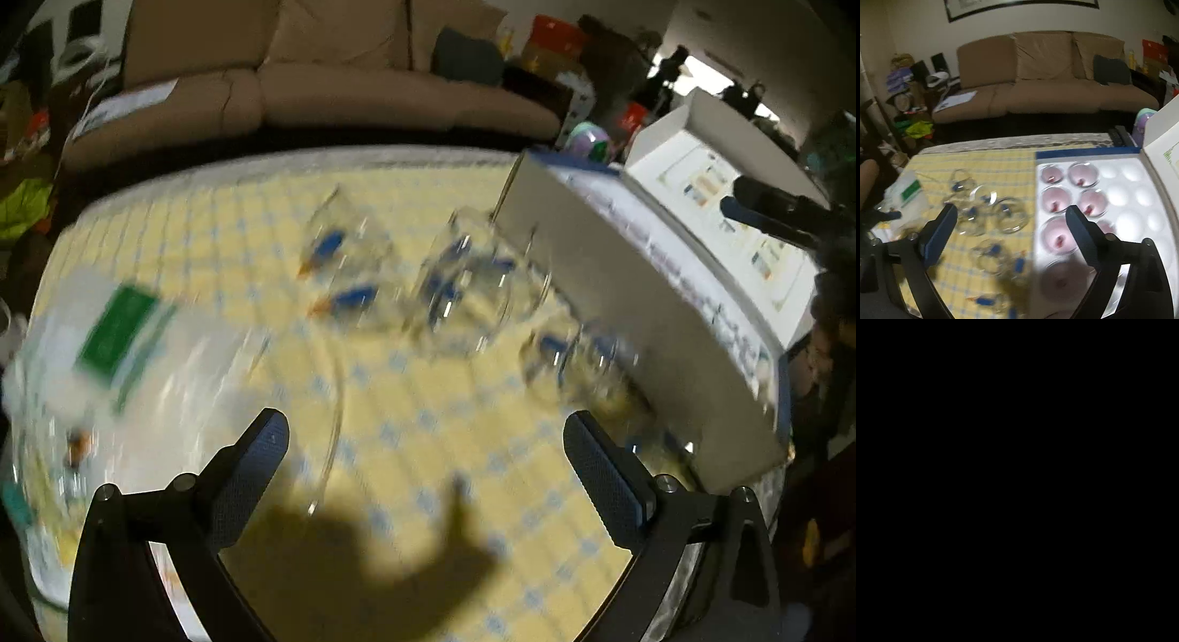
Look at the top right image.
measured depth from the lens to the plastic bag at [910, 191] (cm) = 40.0
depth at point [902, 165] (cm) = 99.6
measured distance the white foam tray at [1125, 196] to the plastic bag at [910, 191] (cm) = 59.3
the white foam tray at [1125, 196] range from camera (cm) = 22.5
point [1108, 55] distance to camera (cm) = 98.6
